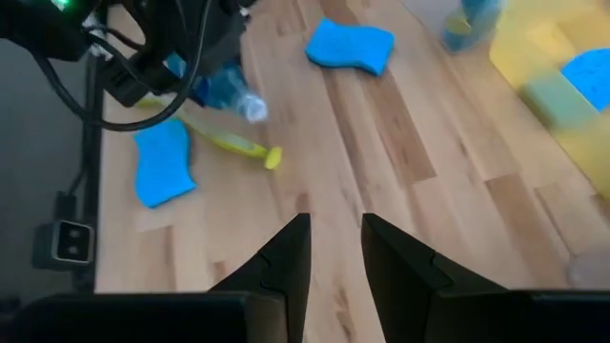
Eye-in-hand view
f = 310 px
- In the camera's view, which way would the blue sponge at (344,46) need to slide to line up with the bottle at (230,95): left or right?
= left
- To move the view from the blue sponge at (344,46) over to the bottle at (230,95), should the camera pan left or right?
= left
